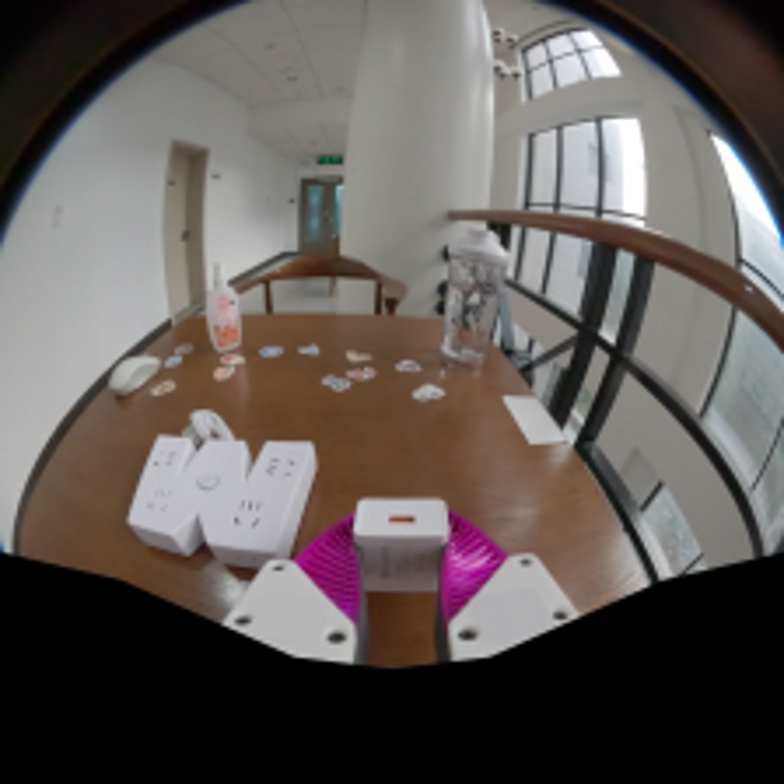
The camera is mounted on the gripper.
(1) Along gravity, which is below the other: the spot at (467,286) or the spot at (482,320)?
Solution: The spot at (482,320).
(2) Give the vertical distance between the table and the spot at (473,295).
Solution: 119mm.
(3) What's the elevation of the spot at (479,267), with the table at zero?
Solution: 158mm.
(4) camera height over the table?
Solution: 206mm.
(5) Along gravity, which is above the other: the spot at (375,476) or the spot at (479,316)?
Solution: The spot at (479,316).
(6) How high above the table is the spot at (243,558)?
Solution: 18mm.
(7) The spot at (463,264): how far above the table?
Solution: 158mm.
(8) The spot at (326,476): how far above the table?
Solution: 0mm.
